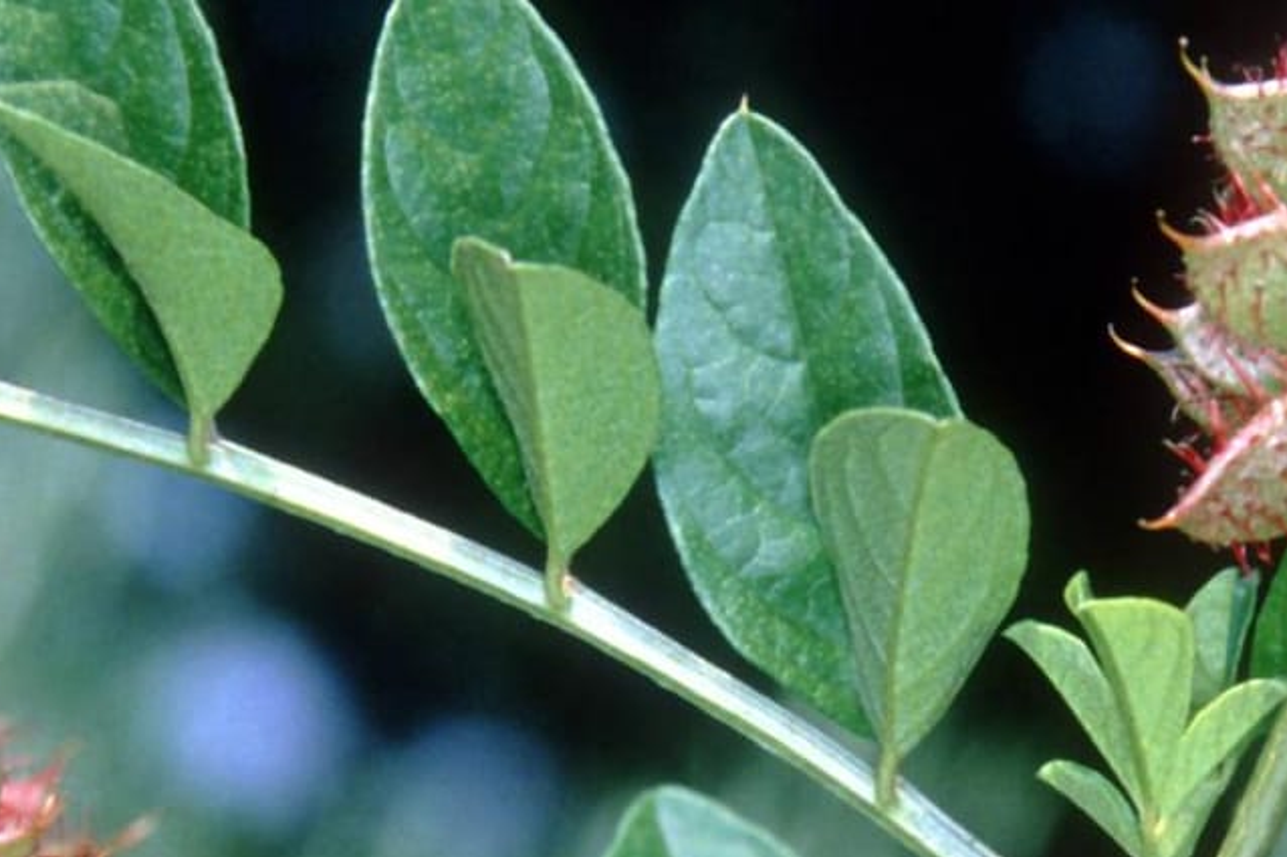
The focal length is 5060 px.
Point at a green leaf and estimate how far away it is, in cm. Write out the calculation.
Location: (775, 394)
Endpoints: (763, 119), (783, 682)
Size in pixels = √((783 - 763)² + (682 - 119)²) = 563 px
Physical size ≈ 2.2 cm
Distance = focal length · physical size / size in pixels = 5060 · 2.2 / 563 = 19.8 cm
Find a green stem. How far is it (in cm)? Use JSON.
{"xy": [1253, 831], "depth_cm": 19.5}
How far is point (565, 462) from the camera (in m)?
0.20
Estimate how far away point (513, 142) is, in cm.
19.7
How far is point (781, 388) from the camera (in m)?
0.20
